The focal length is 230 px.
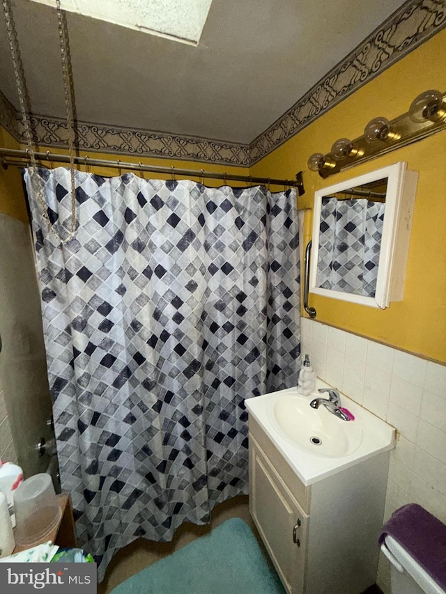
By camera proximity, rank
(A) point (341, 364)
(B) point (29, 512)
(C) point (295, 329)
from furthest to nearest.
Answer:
(C) point (295, 329) → (A) point (341, 364) → (B) point (29, 512)

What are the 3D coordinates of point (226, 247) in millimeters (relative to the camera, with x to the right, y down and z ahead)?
(17, -276, 1292)

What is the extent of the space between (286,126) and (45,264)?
1522 millimetres

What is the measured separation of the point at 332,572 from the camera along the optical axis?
982mm

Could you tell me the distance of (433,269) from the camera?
82 cm

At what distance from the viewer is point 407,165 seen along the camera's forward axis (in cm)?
84

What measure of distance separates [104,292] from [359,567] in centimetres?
170

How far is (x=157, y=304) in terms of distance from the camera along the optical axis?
1.19m

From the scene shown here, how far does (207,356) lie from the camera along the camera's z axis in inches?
53.7

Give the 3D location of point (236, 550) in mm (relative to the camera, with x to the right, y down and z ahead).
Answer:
(77, 1439, 1316)

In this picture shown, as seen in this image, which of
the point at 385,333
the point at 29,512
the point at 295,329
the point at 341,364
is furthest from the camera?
the point at 295,329

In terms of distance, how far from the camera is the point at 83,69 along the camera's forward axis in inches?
41.1

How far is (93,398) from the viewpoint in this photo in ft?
3.71

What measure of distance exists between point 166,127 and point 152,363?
1.50 metres

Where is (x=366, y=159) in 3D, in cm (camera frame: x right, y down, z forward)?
(62, -59, 100)

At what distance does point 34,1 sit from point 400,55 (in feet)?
4.16

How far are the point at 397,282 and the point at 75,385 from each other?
1.47 m

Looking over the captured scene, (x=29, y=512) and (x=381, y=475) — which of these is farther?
(x=381, y=475)

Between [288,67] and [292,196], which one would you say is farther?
[292,196]

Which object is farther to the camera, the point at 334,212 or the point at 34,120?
the point at 34,120

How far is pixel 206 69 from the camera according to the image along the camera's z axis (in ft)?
3.49

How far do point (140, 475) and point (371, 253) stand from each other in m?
1.62

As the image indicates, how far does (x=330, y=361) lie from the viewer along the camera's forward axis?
1.28 meters
